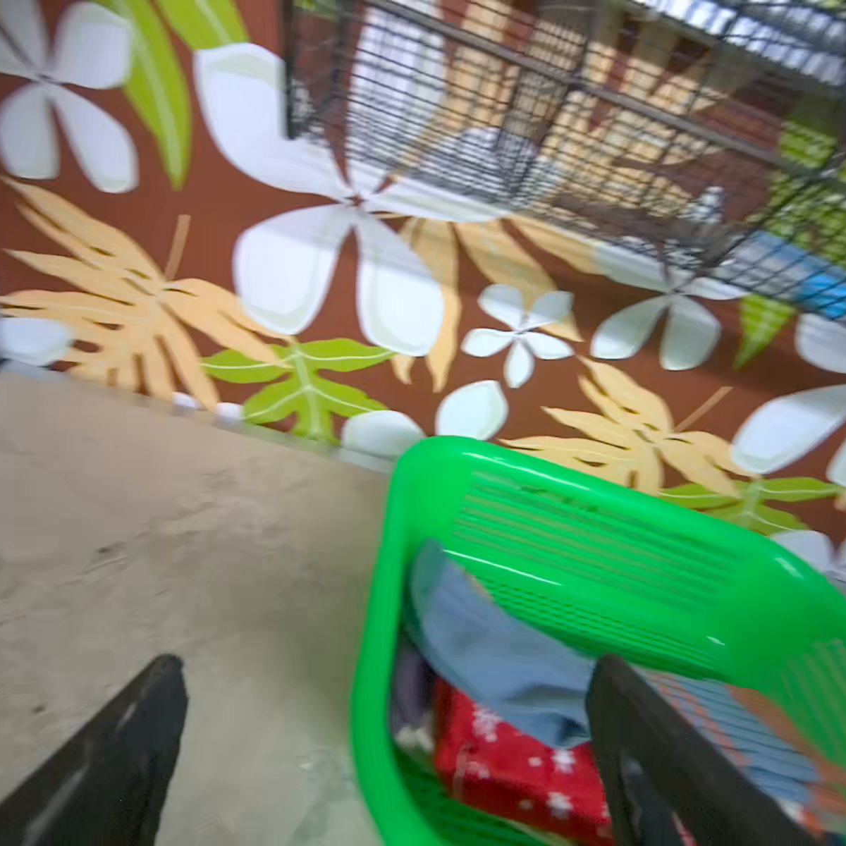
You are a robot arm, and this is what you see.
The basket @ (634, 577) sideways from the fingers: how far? 21.3 cm right to line up with the basket @ (634, 577).
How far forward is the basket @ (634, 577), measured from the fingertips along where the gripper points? 25.0 cm ahead.
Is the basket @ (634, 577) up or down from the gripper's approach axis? To aim directly at the basket @ (634, 577), the end effector must shift, in its own frame, down.
